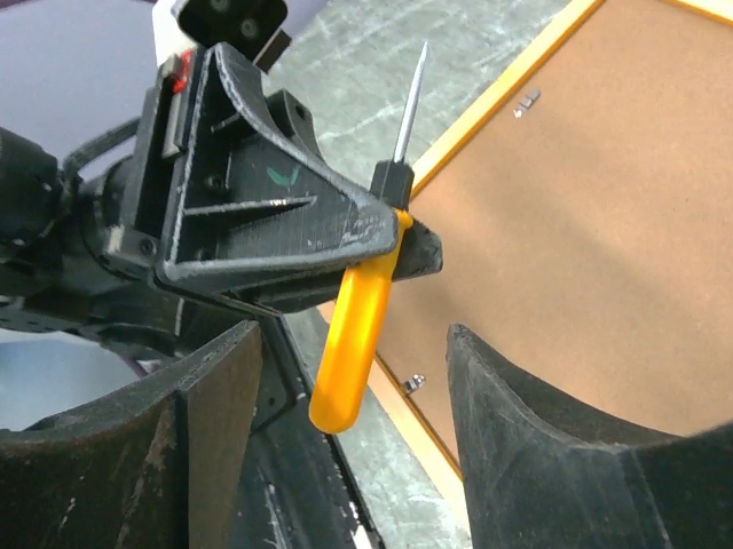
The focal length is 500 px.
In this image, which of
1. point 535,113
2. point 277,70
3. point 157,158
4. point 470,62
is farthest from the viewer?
point 277,70

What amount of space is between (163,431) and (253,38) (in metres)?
0.209

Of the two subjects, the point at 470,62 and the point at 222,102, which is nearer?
the point at 222,102

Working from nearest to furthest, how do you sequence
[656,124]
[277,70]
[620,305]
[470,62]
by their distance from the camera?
[620,305] → [656,124] → [470,62] → [277,70]

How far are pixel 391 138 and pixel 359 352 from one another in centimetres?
30.9

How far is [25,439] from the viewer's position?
55 mm

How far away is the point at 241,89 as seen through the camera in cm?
18.4

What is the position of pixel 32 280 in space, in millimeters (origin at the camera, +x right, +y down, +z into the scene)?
(-160, 3, 238)

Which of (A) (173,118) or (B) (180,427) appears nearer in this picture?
(B) (180,427)

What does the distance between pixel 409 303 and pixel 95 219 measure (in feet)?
0.686

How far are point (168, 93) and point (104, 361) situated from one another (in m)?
0.418

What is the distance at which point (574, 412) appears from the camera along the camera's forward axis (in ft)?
0.268

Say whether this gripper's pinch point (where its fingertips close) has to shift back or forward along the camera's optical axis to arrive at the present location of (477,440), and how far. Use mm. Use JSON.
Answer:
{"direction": "back", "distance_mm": 49}

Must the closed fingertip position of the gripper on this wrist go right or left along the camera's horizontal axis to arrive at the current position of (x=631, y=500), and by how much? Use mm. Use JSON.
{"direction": "right", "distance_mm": 30}

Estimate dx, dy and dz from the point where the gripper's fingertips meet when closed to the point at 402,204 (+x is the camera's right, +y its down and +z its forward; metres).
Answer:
(0.016, -0.041, 0.013)

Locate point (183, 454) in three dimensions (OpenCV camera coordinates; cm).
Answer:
(-3.2, 3.2, 8.8)

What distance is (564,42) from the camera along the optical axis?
360 millimetres

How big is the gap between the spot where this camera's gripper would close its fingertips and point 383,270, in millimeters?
22

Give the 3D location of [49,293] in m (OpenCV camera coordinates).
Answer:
(-0.168, 0.010, 0.263)

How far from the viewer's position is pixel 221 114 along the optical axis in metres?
0.192

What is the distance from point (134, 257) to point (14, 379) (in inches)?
23.03

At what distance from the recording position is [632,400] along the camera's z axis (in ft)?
0.873

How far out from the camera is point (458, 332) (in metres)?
0.135

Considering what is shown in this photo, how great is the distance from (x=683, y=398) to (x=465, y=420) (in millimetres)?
205

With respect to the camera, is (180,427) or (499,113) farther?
(499,113)

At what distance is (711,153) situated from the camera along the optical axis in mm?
284

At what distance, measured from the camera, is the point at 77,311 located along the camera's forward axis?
0.280 meters
